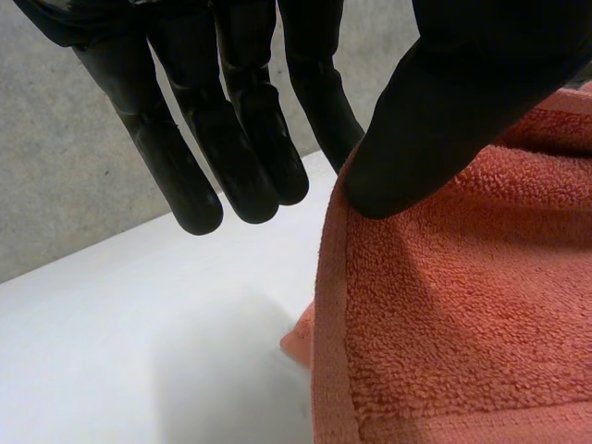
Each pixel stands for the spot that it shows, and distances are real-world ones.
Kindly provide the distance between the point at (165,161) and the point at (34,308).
About 0.410 meters.
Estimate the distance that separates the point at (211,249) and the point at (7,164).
About 0.355 meters.
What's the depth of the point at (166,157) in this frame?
About 0.127 meters.
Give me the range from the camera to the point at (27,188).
About 0.541 meters.
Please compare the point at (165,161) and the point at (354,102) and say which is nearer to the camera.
The point at (165,161).
